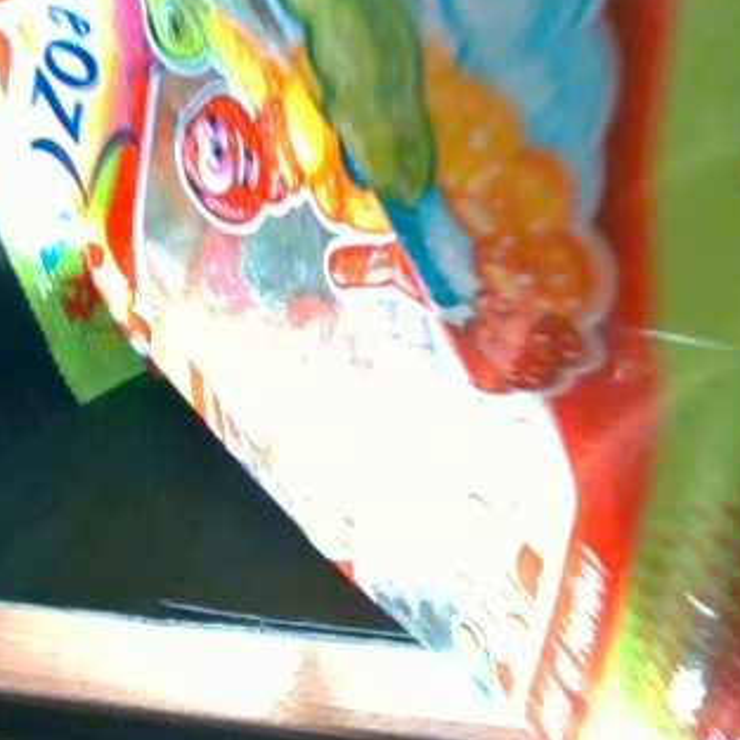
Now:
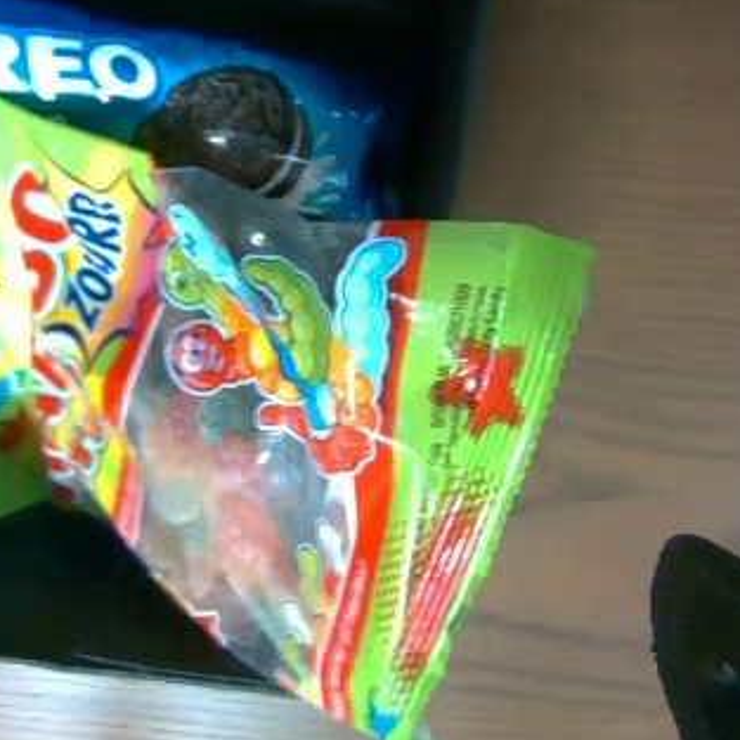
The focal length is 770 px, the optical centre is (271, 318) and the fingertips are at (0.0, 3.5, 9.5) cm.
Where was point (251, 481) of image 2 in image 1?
[351, 385]
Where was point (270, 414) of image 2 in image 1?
[347, 267]
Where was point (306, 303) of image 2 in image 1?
out of view
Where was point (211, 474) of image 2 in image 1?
[285, 369]
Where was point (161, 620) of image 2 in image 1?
[296, 549]
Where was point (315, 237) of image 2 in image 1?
out of view
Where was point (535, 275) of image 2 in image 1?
out of view
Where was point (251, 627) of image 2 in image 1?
[402, 599]
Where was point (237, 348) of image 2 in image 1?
[272, 132]
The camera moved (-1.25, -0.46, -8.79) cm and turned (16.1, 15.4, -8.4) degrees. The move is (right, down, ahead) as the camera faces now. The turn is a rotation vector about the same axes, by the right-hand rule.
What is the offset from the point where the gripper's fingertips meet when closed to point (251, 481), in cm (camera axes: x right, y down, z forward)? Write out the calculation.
In image 1: (351, 385)
Lens distortion: small
With the camera's turn undone = (351, 385) rotated by (-16.1, -15.4, 8.4) degrees = (112, 613)
Shift in x = 112 - 251 = -139 px
Pixels from centre = 112 - 271 = -159 px
Depth = (focal length * move right - pixels from centre * move ahead) / shift = (770 * (-1.25) - (-159) * (-8.79)) / (-139) = (-962.5 - 1397.61) / (-139) = -2360.11 / (-139) = 17.0 cm
Right of the camera = (x - centre x) * depth / focal length = (251 - 271) * 17.0 / 770 = -0.4 cm
Down from the camera = (y - centre y) * depth / focal length = (481 - 318) * 17.0 / 770 = 3.6 cm
From the fingertips = (right, down, depth) - fingertips = (-0.4, 3.6, 17.0) - (0.0, 3.5, 9.5) = (-0.4, 0.1, 7.5) cm
Would the fingertips close on that exact spot? no
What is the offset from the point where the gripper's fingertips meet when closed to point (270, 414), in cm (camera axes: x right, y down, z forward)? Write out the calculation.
In image 1: (347, 267)
Lens distortion: small
With the camera's turn undone = (347, 267) rotated by (-16.1, -15.4, 8.4) degrees = (128, 484)
Shift in x = 128 - 270 = -142 px
Pixels from centre = 128 - 271 = -143 px
Depth = (focal length * move right - pixels from centre * move ahead) / shift = (770 * (-1.25) - (-143) * (-8.79)) / (-142) = (-962.5 - 1256.97) / (-142) = -2219.47 / (-142) = 15.6 cm
Right of the camera = (x - centre x) * depth / focal length = (270 - 271) * 15.6 / 770 = 0.0 cm
Down from the camera = (y - centre y) * depth / focal length = (414 - 318) * 15.6 / 770 = 1.9 cm
From the fingertips = (right, down, depth) - fingertips = (0.0, 1.9, 15.6) - (0.0, 3.5, 9.5) = (0.0, -1.6, 6.1) cm
Would the fingertips close on that exact spot? no
